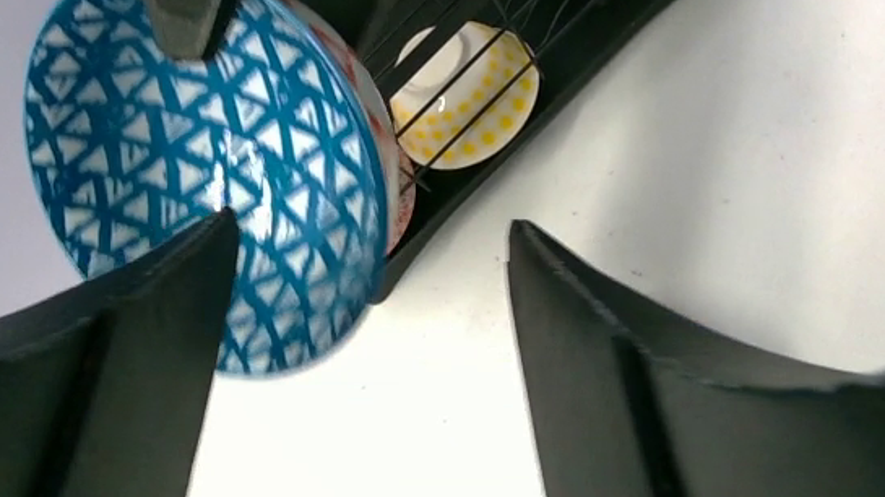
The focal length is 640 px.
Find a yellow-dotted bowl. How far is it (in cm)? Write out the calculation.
Position in the image: (505, 70)
Endpoints: (412, 158), (523, 47)
Apparent size = √((523 - 412)² + (158 - 47)²) = 157 px
Actual size ≈ 11.4 cm
Distance = focal length · actual size / apparent size = 640 · 11.4 / 157 = 46.5 cm
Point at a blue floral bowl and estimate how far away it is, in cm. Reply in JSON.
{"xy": [148, 142], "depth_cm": 19.4}
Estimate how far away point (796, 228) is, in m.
0.391
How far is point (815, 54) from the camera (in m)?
0.427
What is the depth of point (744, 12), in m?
0.465
